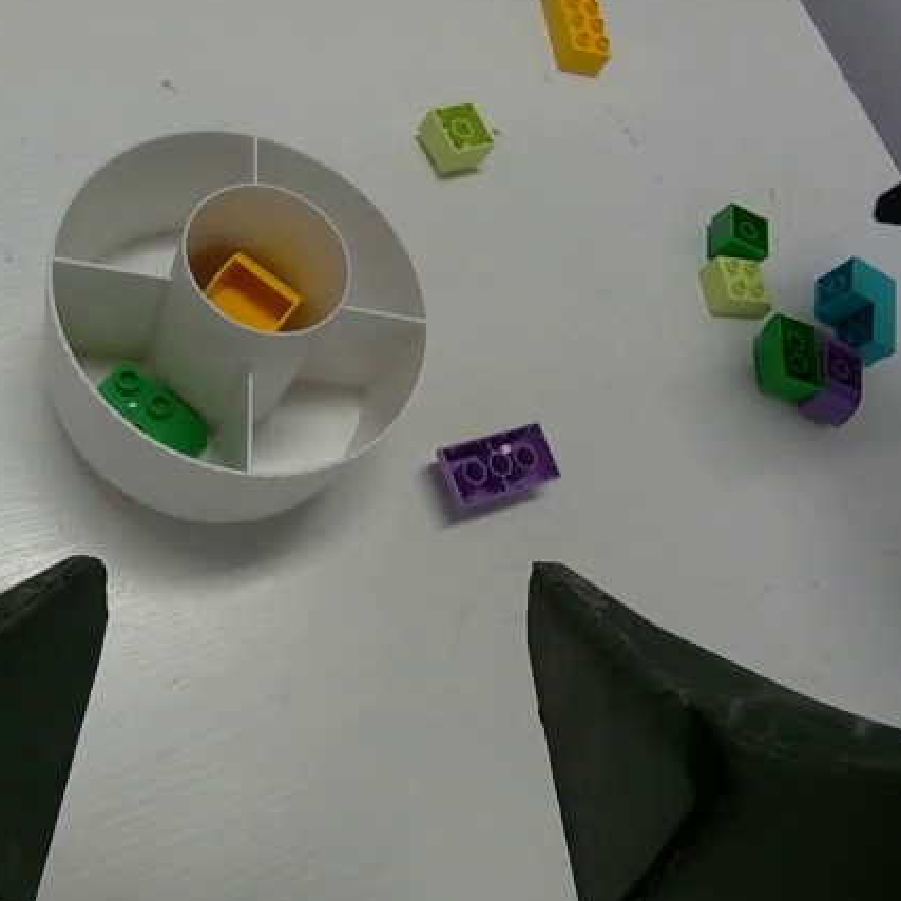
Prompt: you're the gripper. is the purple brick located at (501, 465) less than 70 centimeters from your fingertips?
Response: Yes.

